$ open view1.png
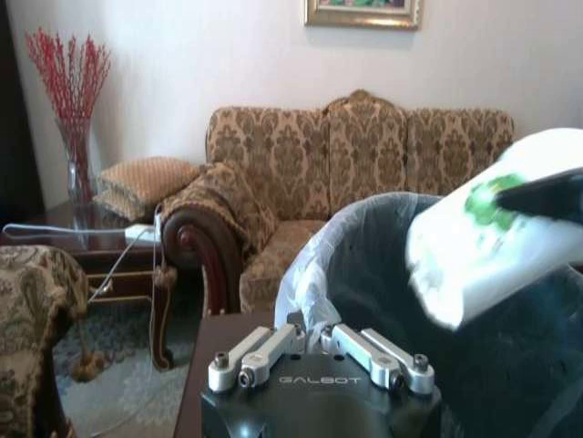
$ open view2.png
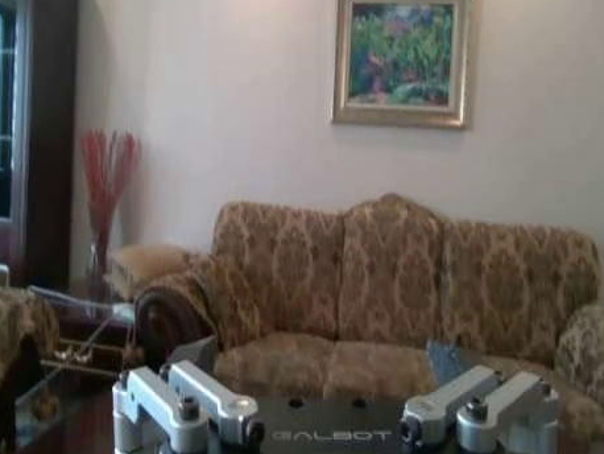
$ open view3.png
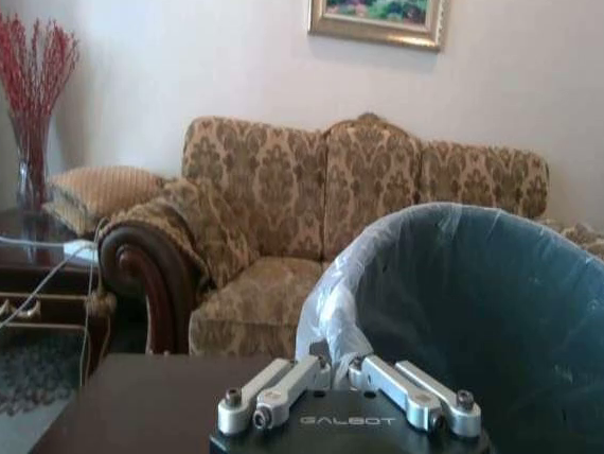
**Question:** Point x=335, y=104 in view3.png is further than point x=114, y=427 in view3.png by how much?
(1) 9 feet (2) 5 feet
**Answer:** (2)

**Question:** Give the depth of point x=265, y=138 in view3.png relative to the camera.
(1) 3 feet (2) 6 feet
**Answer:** (2)

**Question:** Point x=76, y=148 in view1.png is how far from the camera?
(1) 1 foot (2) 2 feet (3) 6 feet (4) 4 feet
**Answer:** (3)

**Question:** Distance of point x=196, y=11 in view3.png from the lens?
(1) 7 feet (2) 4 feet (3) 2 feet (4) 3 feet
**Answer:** (1)

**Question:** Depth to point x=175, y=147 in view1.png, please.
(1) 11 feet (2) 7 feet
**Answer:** (2)

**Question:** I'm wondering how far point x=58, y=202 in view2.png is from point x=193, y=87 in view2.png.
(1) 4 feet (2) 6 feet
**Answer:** (1)

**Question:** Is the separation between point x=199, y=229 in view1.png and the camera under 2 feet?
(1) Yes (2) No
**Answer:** (2)

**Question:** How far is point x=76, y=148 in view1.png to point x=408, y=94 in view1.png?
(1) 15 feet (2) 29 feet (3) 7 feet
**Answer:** (3)

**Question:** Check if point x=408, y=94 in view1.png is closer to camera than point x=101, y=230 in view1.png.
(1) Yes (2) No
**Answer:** (2)

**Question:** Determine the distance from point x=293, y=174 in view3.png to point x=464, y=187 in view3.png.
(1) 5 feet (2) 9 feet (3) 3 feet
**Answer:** (3)

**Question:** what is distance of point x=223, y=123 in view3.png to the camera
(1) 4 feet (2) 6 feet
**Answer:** (2)

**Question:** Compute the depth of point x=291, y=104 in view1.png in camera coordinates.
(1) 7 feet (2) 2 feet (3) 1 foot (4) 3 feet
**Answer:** (1)

